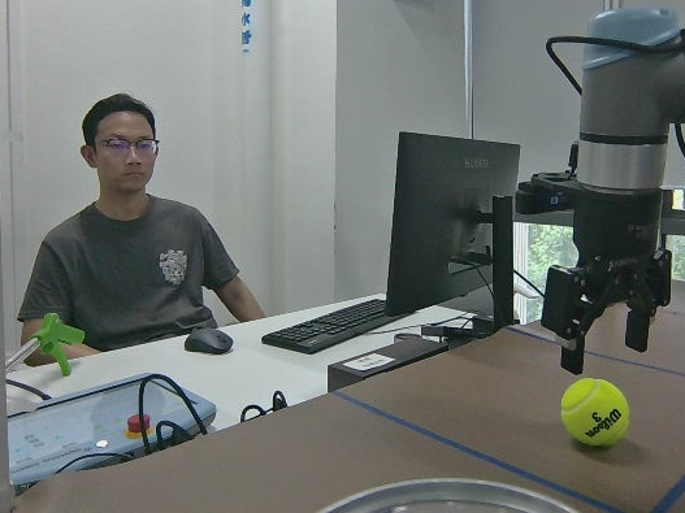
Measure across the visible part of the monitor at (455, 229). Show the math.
Real span ≈ 31.7 cm
Endpoints: (450, 299), (462, 138)
Span in the image = √((462 - 450)² + (299 - 138)²) = 161 px
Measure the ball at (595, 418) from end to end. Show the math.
Real span ≈ 6.5 cm
Endpoints: (595, 379), (595, 446)
Span in the image = 446 - 379 = 67 px
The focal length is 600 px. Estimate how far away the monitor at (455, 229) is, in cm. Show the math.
Distance = focal length × real span / span in the image = 600 × 31.7 / 161 = 118.1 cm
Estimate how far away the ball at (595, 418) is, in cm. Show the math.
Distance = focal length × real span / span in the image = 600 × 6.5 / 67 = 58.2 cm
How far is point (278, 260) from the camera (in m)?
2.60
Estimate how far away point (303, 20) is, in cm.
245.4
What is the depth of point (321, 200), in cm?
243.7
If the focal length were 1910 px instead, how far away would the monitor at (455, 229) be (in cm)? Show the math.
Distance = focal length × real span / span in the image = 1910 × 31.7 / 161 = 376.1 cm
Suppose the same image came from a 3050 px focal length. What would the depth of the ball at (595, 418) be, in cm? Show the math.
Distance = focal length × real span / span in the image = 3050 × 6.5 / 67 = 295.9 cm
